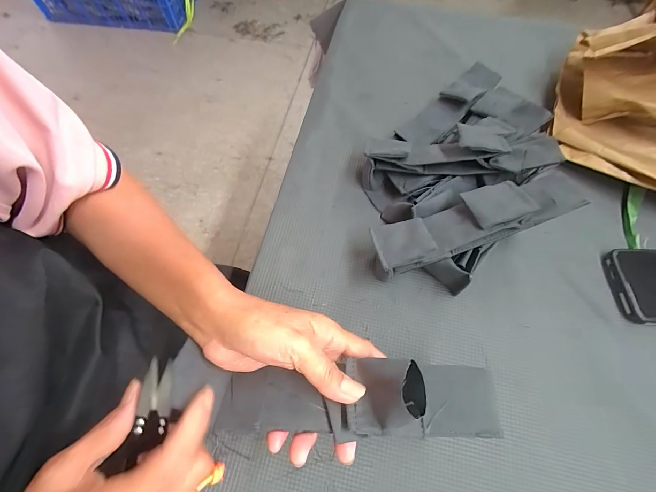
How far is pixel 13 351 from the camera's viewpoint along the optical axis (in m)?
0.176

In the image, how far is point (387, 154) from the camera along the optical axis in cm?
34.3

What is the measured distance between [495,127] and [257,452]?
412 millimetres

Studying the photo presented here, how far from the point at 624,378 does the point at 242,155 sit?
5.297 feet

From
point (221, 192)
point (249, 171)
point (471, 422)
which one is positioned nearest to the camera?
point (471, 422)

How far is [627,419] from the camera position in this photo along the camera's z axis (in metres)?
0.278

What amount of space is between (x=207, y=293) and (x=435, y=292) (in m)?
0.223

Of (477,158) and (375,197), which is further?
(375,197)

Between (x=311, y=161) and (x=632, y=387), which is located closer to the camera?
(x=632, y=387)

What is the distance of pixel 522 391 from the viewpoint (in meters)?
0.287

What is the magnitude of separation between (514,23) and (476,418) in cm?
56.4

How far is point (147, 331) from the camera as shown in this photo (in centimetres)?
31.8

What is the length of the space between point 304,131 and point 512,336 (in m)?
0.348

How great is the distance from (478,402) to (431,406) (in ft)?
0.107

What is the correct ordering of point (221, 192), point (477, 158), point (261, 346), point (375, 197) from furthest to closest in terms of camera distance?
point (221, 192) → point (375, 197) → point (477, 158) → point (261, 346)

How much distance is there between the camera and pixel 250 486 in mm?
256

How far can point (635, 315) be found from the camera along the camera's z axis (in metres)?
0.312

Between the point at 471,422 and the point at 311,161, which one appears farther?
the point at 311,161

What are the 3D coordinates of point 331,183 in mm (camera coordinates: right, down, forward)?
(4, -77, 391)

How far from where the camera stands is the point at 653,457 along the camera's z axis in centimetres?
26.4

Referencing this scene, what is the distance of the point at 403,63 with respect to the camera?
0.527 m

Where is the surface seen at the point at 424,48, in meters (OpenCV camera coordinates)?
(0.159, -0.327, 0.520)

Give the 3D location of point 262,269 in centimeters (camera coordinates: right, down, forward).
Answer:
(-7.0, 2.4, 33.6)
